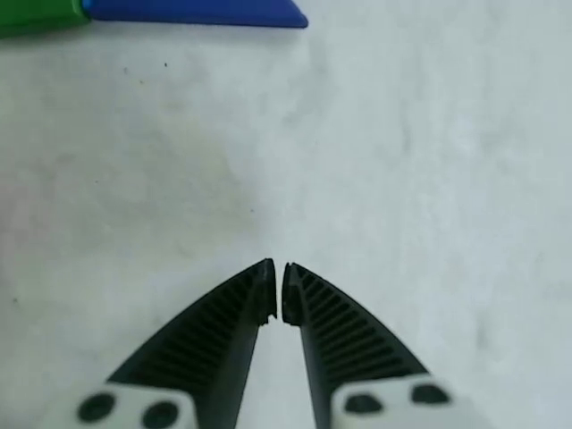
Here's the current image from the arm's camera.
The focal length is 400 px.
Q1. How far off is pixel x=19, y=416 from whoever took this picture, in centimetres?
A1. 16.4 cm.

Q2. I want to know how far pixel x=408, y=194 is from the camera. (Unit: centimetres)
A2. 14.9 cm.

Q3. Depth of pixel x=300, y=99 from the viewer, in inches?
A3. 5.5 in.

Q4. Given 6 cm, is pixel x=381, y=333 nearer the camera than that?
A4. No.

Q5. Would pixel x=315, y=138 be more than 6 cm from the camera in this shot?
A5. Yes.

